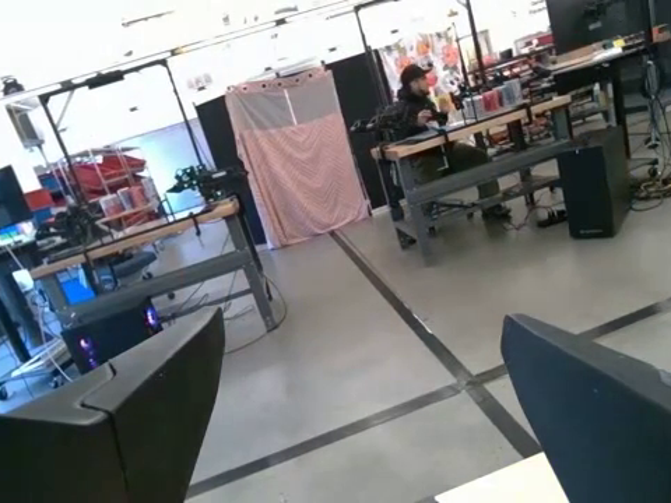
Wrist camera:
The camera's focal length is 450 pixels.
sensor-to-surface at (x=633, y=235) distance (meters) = 2.68
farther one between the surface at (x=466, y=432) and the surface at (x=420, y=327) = surface at (x=420, y=327)
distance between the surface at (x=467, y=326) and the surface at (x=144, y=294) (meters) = 1.86
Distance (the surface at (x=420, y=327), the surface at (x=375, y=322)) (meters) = 0.30
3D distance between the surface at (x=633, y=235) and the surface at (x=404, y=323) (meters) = 1.49
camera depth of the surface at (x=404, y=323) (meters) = 2.47
